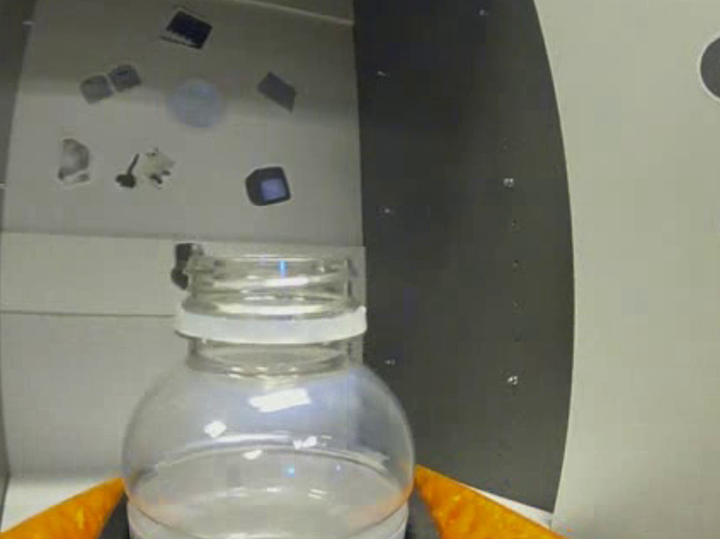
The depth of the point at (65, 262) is 39.9 centimetres.
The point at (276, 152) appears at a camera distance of 50.1 centimetres.
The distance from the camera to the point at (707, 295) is 23.8 centimetres.
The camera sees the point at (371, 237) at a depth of 52.3 centimetres.
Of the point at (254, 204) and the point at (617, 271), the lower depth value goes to the point at (617, 271).
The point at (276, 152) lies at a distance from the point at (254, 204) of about 6.4 centimetres.
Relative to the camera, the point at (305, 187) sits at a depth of 51.4 centimetres.
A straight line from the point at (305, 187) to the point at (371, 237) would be 8.4 centimetres long.
